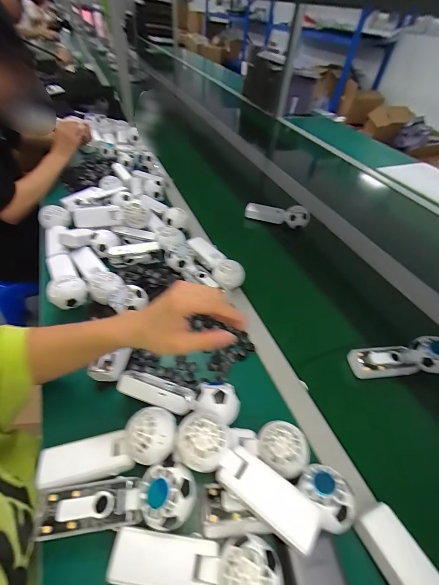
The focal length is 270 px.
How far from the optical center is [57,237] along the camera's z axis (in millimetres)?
574

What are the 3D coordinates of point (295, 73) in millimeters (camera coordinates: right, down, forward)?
(361, -1038, 1274)

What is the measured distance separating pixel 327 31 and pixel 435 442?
8.100 feet

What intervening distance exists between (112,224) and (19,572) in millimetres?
562

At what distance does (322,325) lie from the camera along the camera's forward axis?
58.0 cm

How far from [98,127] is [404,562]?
1.390 meters

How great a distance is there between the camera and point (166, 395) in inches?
14.99

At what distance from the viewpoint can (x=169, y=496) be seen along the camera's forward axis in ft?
0.959

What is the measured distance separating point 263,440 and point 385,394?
1.281ft

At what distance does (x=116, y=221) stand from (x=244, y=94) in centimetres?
147.5

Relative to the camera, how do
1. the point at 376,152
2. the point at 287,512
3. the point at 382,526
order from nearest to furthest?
the point at 287,512, the point at 382,526, the point at 376,152

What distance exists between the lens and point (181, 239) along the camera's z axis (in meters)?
0.618

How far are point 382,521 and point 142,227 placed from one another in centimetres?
64.0

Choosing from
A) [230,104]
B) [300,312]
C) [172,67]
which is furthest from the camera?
[172,67]

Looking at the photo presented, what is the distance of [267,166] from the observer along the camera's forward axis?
1.225 meters

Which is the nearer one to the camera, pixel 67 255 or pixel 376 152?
pixel 67 255

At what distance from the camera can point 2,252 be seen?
834 mm

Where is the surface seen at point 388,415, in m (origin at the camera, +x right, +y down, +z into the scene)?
(0.366, 0.266, 0.582)

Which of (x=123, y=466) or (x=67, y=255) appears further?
(x=67, y=255)

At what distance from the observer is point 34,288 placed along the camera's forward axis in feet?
3.172

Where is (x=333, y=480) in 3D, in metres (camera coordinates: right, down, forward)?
(0.132, 0.220, 0.314)

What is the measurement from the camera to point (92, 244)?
586mm
